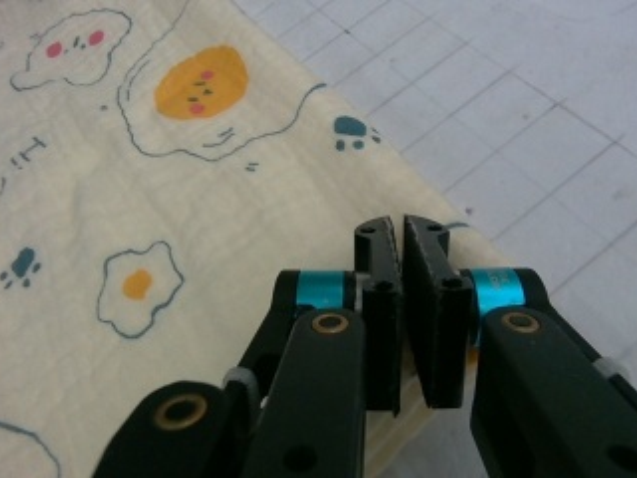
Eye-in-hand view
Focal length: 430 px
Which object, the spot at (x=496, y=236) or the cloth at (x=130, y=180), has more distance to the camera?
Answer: the cloth at (x=130, y=180)
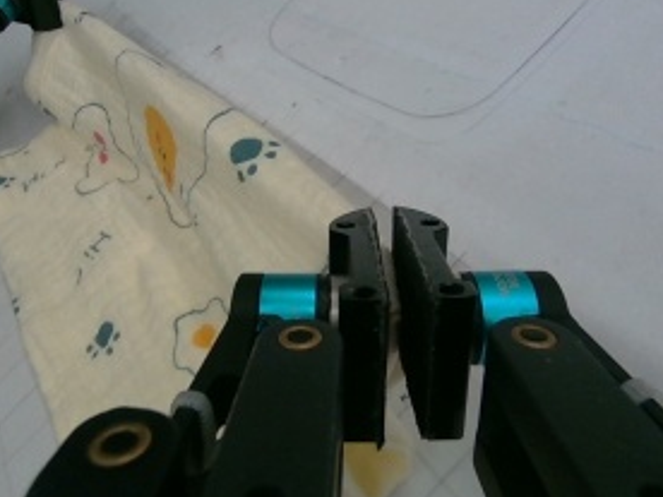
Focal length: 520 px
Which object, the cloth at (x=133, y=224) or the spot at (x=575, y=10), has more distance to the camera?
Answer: the cloth at (x=133, y=224)
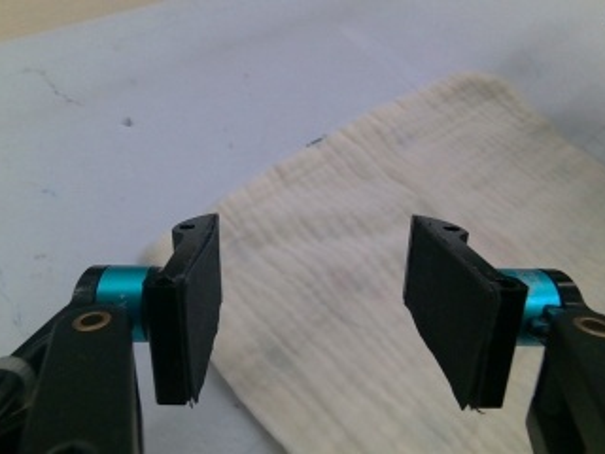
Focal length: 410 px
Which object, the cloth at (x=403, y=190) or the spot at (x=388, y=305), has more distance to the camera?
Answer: the cloth at (x=403, y=190)
